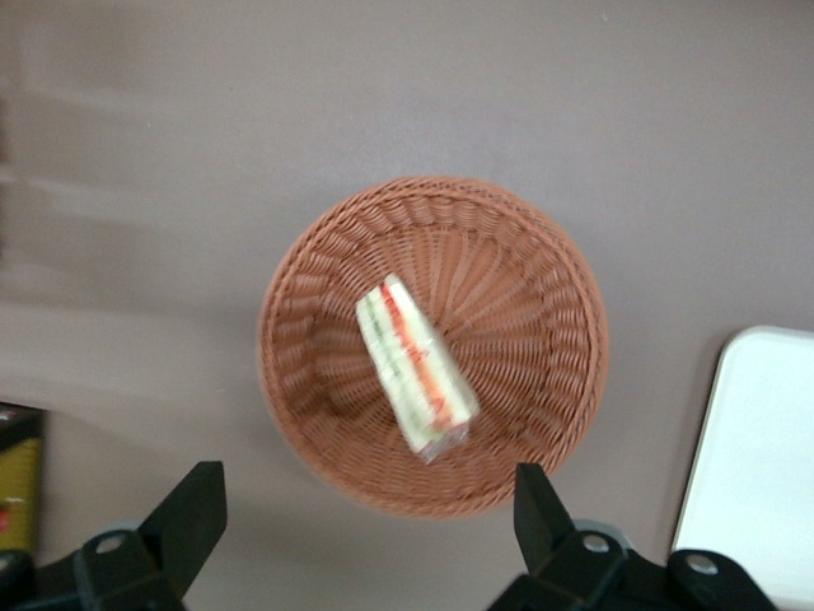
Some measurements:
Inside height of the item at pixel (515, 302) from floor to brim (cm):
4 centimeters
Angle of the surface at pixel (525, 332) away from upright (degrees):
88°
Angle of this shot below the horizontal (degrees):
82°
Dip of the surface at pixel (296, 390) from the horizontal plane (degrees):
60°
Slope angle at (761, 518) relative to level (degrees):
0°
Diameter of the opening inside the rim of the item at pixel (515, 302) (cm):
28 centimeters
